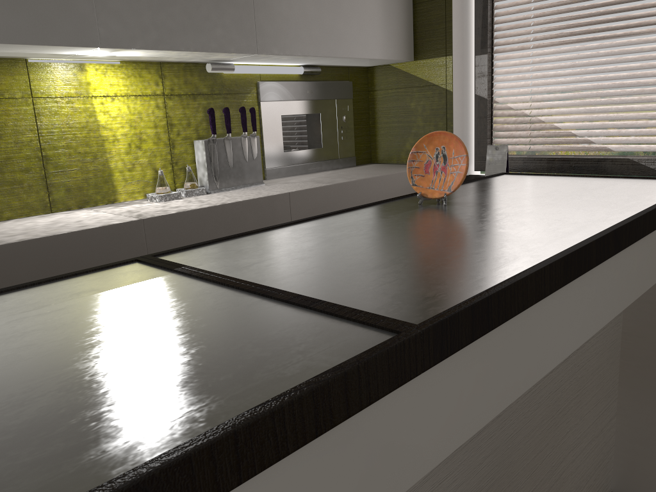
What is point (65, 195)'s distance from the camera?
6.95 feet

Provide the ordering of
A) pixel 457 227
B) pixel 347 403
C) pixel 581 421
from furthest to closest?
pixel 581 421 > pixel 457 227 > pixel 347 403

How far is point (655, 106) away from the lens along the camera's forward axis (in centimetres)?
245

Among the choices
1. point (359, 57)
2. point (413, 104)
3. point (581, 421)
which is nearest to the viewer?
point (581, 421)

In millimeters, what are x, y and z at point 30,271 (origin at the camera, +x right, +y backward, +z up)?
(-851, -1625, -72)

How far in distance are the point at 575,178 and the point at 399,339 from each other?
1484 millimetres

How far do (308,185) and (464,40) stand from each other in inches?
47.2

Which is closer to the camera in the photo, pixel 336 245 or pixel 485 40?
pixel 336 245

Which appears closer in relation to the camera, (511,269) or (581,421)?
(511,269)

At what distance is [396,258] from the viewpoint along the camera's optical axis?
997 mm

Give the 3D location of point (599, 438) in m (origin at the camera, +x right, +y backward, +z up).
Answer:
(0.90, -1.88, -0.64)

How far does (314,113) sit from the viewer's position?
9.72 ft

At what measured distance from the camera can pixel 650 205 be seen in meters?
1.34

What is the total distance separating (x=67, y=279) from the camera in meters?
0.98

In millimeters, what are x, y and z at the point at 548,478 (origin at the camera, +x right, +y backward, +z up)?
(614, -1582, -647)

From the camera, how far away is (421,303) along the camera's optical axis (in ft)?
2.49

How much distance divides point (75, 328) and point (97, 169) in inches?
63.5

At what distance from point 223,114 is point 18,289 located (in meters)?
1.77

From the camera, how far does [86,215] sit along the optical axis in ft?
6.55

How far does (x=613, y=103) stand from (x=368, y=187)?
116 centimetres

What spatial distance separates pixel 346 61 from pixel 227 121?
2.51 feet

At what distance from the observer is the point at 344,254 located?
3.43 ft

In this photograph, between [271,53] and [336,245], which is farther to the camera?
[271,53]
